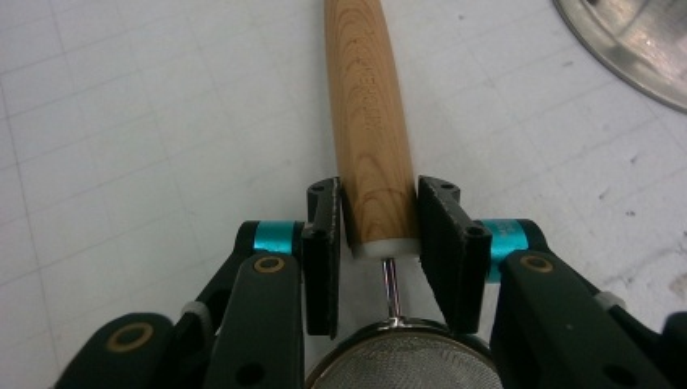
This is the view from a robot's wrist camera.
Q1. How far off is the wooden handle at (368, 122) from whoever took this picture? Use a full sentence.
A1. The wooden handle at (368, 122) sits 0.096 m from the camera.

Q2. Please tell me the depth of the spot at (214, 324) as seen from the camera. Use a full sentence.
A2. Along the camera's viewing axis, the spot at (214, 324) is 0.068 m out.

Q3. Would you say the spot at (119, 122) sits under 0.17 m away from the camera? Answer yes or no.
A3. yes

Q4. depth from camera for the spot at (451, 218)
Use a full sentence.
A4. The range from the camera to the spot at (451, 218) is 0.075 m.

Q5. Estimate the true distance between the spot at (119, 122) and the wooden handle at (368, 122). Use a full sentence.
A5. From the spot at (119, 122) to the wooden handle at (368, 122) it is 0.092 m.

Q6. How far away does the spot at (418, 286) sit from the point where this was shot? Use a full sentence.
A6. The camera is separated from the spot at (418, 286) by 0.097 m.

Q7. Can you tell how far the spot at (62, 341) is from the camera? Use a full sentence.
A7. In camera coordinates, the spot at (62, 341) has a depth of 0.104 m.

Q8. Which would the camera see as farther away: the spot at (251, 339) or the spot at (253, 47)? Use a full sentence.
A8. Seen from the camera, of the spot at (251, 339) and the spot at (253, 47) the further one is the spot at (253, 47).

